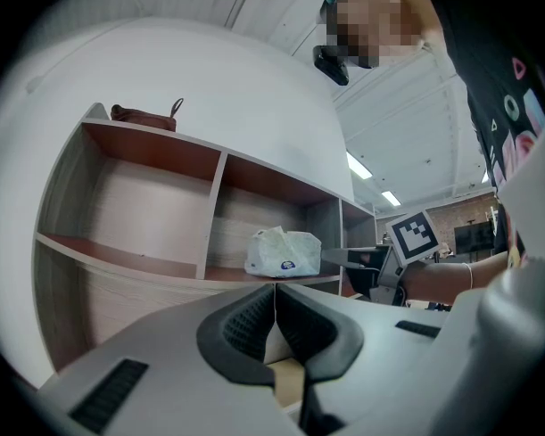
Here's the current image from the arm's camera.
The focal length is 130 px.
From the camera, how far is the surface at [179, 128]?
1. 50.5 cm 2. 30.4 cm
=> 2. 30.4 cm
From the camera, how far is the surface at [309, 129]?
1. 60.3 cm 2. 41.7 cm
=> 1. 60.3 cm
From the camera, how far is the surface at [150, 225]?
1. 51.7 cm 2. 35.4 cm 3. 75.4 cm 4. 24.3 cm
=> 4. 24.3 cm
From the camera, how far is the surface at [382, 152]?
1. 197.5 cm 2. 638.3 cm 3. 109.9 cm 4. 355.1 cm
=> 1. 197.5 cm
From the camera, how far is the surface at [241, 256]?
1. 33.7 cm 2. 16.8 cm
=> 1. 33.7 cm
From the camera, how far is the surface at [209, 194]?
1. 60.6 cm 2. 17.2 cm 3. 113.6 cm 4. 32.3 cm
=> 4. 32.3 cm
